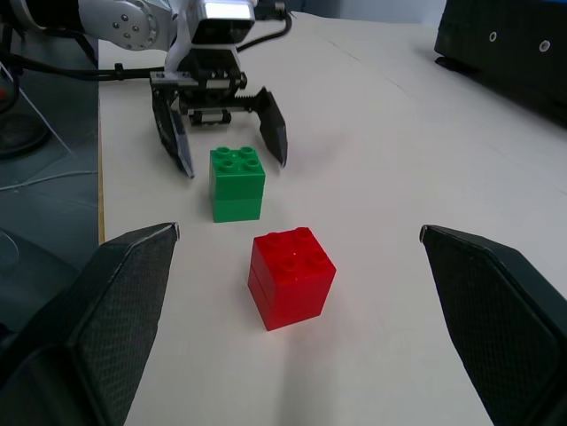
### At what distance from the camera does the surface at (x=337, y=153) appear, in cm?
~32.3 centimeters

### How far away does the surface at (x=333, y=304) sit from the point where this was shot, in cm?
~19.5 centimeters

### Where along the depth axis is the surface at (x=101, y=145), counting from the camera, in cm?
~28.1 centimeters

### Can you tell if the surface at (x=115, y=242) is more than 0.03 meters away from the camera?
yes

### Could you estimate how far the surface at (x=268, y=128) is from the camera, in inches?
~11.8 inches

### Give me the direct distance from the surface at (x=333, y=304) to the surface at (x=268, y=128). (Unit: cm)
~16.6 centimeters

